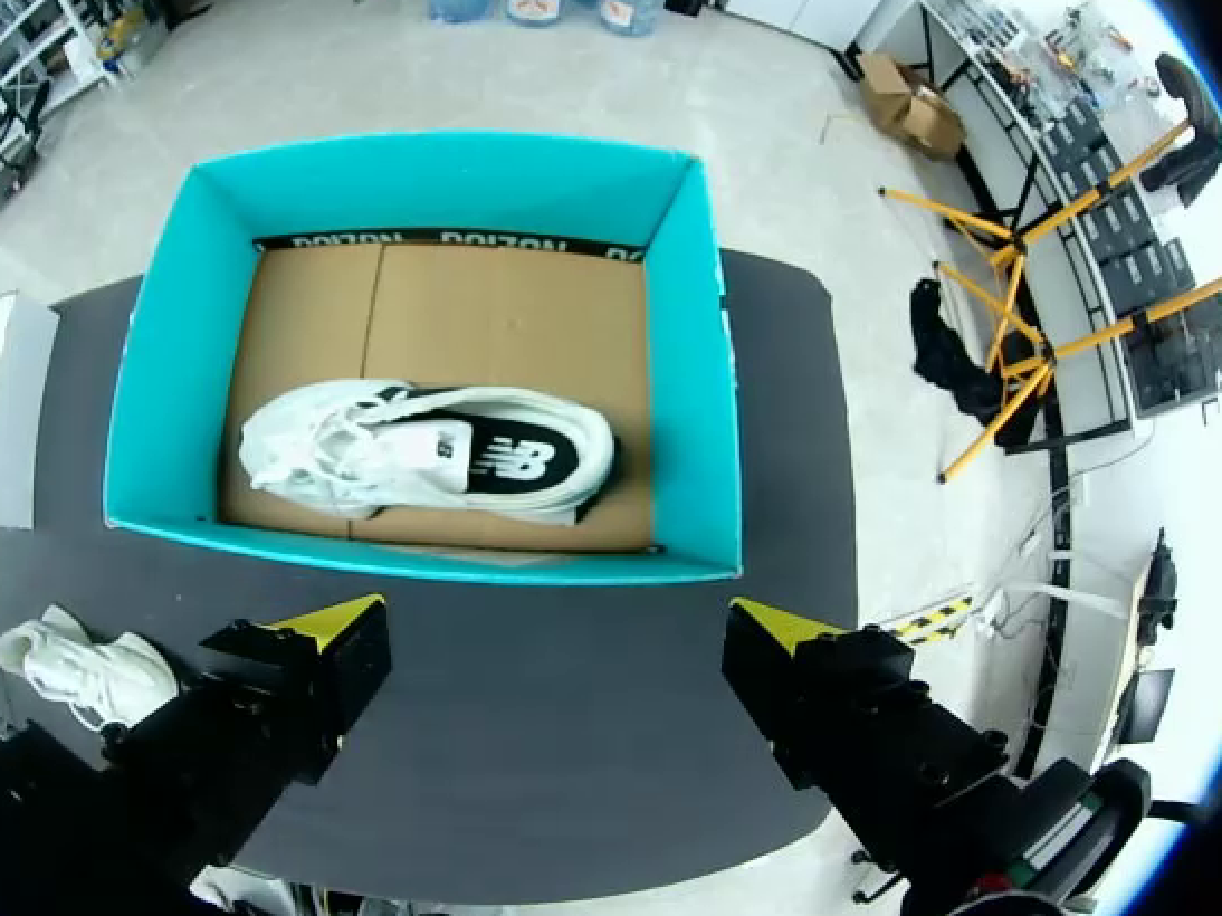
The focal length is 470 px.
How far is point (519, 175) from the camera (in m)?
0.315
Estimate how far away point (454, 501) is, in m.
0.308
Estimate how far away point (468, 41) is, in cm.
141.4
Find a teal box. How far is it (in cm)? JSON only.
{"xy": [624, 202], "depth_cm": 34.5}
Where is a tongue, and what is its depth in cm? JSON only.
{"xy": [434, 447], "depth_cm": 29.6}
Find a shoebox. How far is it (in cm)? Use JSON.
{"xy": [548, 264], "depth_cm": 41.8}
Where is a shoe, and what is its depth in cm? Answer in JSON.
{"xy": [349, 447], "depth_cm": 29.7}
